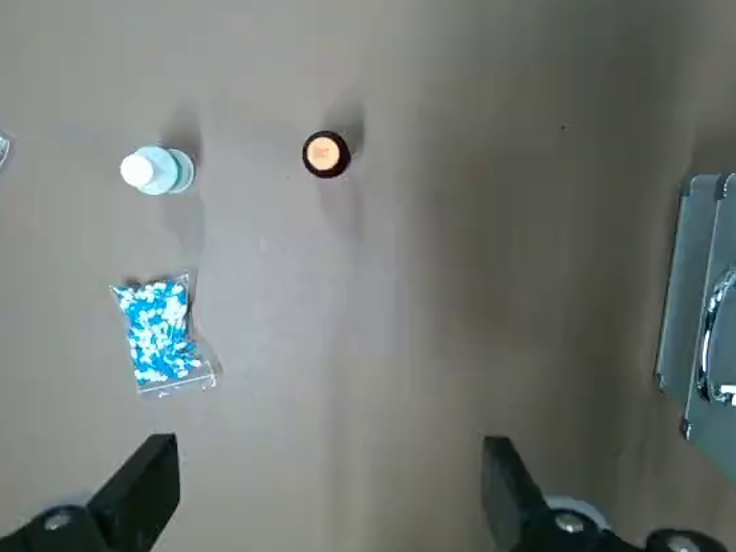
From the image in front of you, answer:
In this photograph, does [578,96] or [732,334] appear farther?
[578,96]

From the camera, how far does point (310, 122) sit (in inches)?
21.62

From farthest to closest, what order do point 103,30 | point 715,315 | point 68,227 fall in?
point 68,227
point 103,30
point 715,315

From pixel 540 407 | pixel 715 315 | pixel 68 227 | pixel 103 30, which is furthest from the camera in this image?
pixel 540 407

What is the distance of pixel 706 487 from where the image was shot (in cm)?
63.6

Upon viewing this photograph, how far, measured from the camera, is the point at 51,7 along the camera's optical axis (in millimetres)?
522

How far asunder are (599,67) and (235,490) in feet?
2.082

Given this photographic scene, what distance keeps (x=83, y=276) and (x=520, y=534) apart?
23.22 inches

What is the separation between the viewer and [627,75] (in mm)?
546

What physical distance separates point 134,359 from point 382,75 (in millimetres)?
419

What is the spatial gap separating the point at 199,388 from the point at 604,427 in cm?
48.4

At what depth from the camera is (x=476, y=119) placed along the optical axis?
55.2 centimetres

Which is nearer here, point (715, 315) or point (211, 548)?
point (715, 315)

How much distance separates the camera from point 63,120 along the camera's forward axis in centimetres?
54.3

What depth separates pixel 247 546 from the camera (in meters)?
0.641

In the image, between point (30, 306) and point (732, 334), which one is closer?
point (732, 334)

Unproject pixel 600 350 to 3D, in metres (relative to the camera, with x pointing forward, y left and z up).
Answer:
(0.602, -0.270, -0.086)

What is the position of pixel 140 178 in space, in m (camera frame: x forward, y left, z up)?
(0.462, 0.205, 0.089)

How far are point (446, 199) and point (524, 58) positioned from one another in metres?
0.167

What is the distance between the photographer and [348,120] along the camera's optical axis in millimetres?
550

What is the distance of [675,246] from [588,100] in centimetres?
18.8

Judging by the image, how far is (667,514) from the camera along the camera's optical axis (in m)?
0.642

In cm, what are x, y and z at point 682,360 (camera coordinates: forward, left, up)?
(54.4, -33.0, -8.9)
